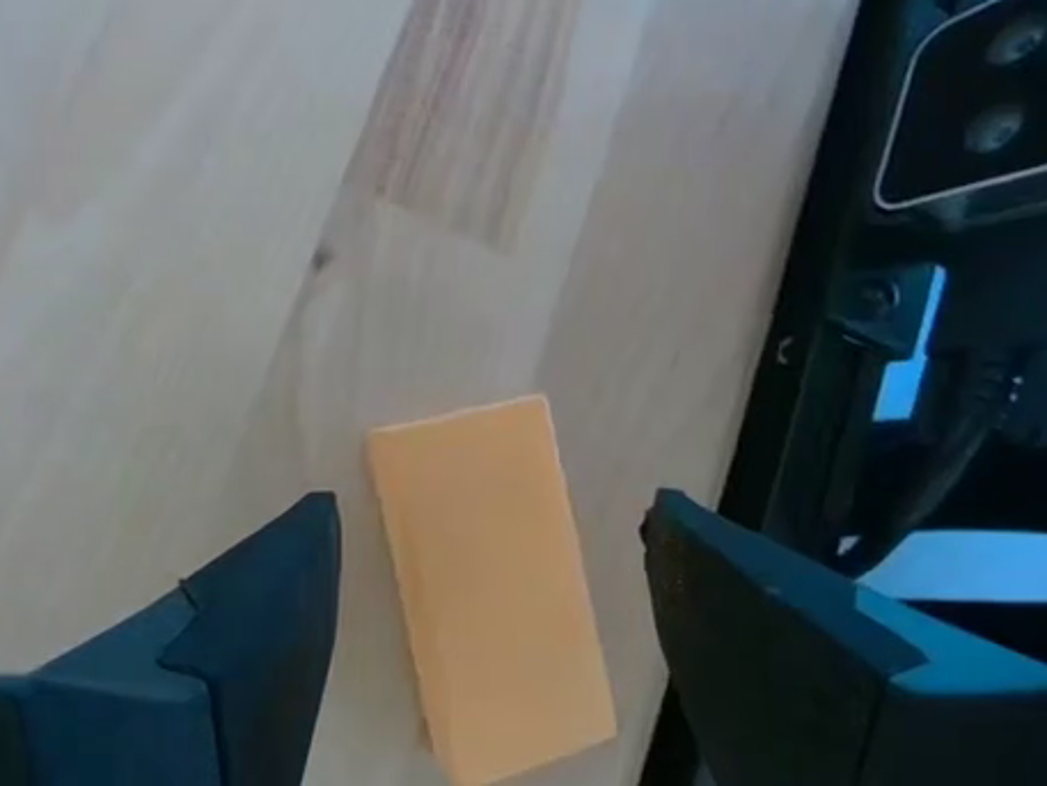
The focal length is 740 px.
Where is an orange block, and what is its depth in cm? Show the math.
Location: (491, 585)
Edge pixels: (404, 614), (586, 574)
Size in the image = sqrt((586 - 404)**2 + (614 - 574)**2) = 186 px
Real size ~ 3.3 cm
Depth = focal length * real size / size in the image = 740 * 3.3 / 186 = 13.1 cm
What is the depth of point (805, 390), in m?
0.16
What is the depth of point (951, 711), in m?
0.05
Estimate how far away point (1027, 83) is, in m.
0.13
